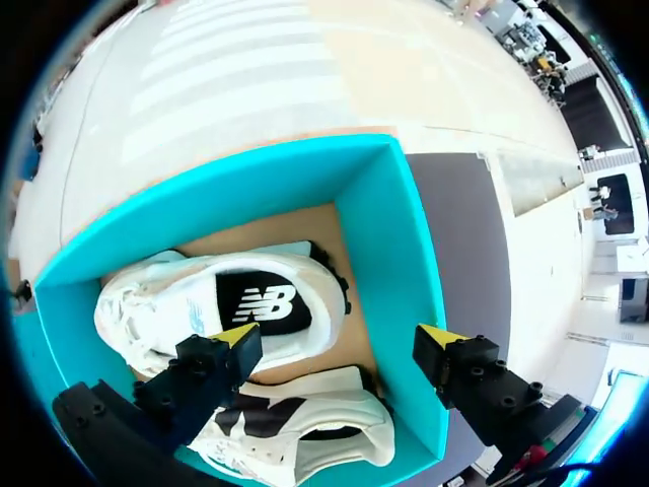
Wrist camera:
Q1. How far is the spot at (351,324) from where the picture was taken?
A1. 23.7 centimetres.

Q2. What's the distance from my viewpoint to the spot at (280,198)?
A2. 16.0 centimetres.

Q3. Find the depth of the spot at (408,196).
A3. 10.6 centimetres.

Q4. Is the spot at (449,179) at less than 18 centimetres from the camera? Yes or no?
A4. No.

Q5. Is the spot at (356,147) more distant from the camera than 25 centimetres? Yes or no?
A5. No.

